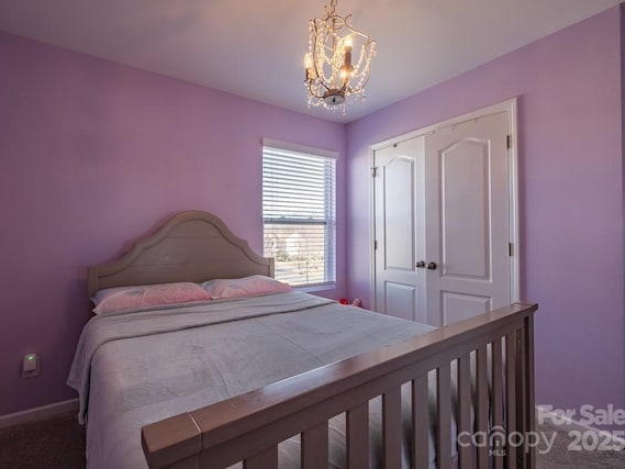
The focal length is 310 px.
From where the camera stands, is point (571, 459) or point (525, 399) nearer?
point (525, 399)

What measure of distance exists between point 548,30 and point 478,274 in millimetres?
1705

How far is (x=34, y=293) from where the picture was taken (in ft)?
6.63

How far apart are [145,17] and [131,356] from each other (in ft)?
6.35

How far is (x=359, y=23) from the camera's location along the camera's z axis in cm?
196

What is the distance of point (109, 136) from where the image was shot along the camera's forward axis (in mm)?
2276

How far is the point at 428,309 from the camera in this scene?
284cm

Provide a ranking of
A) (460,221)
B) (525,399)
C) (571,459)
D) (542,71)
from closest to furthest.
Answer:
(525,399)
(571,459)
(542,71)
(460,221)

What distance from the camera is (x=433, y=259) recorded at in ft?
9.23

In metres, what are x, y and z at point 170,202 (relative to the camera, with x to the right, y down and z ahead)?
(-1.18, -0.26, 2.54)

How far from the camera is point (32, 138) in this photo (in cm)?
202

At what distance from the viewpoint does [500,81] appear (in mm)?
2379

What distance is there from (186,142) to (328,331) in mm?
2006

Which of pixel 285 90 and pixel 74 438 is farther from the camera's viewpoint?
pixel 285 90

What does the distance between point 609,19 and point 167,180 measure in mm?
3101

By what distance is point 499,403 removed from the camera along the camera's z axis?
1.15 metres

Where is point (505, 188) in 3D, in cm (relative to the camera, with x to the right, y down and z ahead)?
(141, -34, 235)

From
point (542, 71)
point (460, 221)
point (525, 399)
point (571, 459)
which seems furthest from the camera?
point (460, 221)

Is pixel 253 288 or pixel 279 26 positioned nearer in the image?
pixel 279 26

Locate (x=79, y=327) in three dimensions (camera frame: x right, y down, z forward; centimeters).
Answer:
(-168, 67, 217)

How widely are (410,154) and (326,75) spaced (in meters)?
1.06

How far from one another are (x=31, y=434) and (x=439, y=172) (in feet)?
11.3

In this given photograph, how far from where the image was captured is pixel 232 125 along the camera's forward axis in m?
2.86
